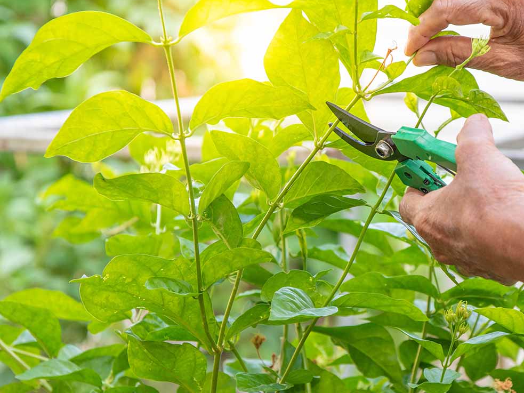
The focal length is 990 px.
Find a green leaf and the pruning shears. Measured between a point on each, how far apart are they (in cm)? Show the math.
Green leaf: pixel (136, 294), depth ≈ 74.0 cm
Pruning shears: pixel (403, 150), depth ≈ 76.0 cm
Gap in the image plane ≈ 23.0 cm
Depth gap = 76.0 − 74.0 = 2.0 cm
Total distance = √(gap in the image plane² + depth gap²) = √(23.0² + 2.0²) = 23.1 cm
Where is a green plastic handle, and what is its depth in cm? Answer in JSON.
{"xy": [422, 157], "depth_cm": 76.1}
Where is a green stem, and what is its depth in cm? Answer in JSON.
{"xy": [186, 174], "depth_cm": 73.1}
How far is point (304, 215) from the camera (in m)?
0.813
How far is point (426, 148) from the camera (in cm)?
74.9
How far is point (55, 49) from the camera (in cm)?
69.7
